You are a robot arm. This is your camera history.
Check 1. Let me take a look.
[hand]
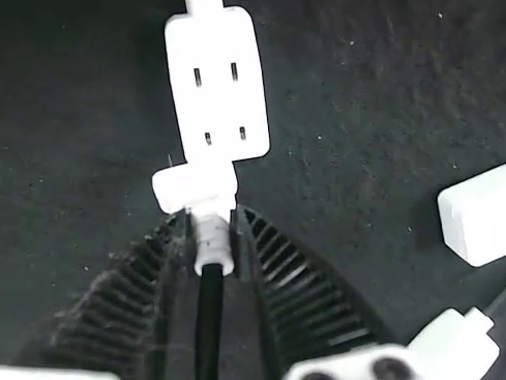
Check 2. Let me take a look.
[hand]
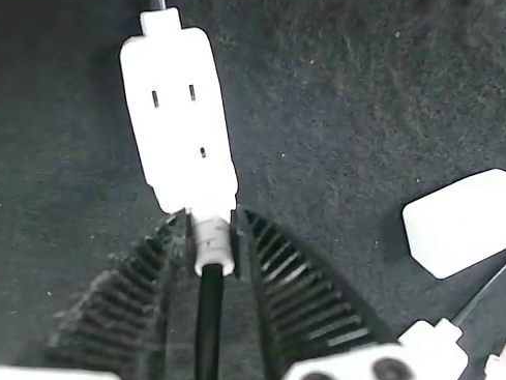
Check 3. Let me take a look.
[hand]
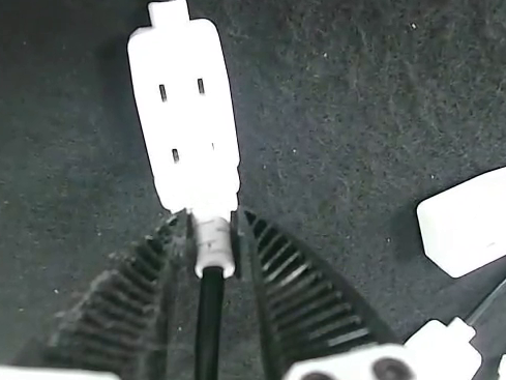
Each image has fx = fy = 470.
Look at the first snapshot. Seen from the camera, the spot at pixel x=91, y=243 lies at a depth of 189 mm.
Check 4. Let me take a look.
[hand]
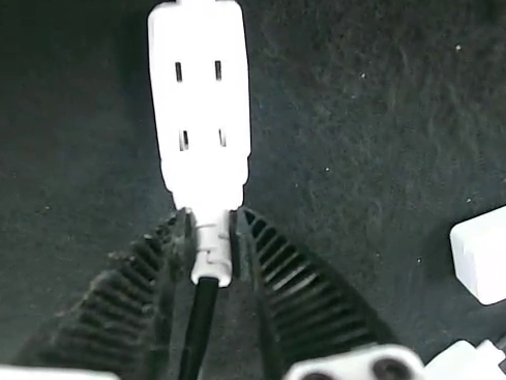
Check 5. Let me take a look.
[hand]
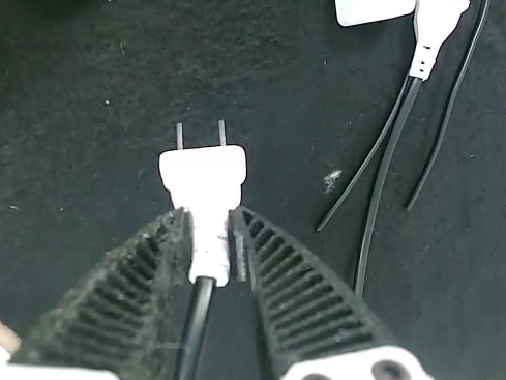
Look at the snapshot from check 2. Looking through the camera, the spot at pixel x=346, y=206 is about 200 mm away.
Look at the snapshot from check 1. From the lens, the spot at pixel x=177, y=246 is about 117 mm away.
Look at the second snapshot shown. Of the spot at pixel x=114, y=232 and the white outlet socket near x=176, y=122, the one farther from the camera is the spot at pixel x=114, y=232.
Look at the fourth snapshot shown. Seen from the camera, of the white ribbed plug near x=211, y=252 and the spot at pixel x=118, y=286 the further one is the white ribbed plug near x=211, y=252.
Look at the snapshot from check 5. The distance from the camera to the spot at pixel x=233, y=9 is 192 mm.
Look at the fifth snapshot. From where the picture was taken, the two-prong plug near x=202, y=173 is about 140 mm away.
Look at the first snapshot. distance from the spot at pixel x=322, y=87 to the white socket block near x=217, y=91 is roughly 45 mm
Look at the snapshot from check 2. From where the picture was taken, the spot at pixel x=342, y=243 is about 208 mm away.
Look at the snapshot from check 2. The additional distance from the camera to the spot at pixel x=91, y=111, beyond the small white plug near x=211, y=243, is 31 mm.
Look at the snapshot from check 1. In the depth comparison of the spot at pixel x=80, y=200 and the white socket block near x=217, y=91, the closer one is the white socket block near x=217, y=91.
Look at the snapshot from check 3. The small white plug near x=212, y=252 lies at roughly 131 mm from the camera.
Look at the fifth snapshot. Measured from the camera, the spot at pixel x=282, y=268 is 107 mm away.
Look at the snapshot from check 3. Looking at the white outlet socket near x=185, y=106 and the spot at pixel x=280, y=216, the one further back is the spot at pixel x=280, y=216.
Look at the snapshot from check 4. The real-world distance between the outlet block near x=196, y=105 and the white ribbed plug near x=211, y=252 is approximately 43 mm.
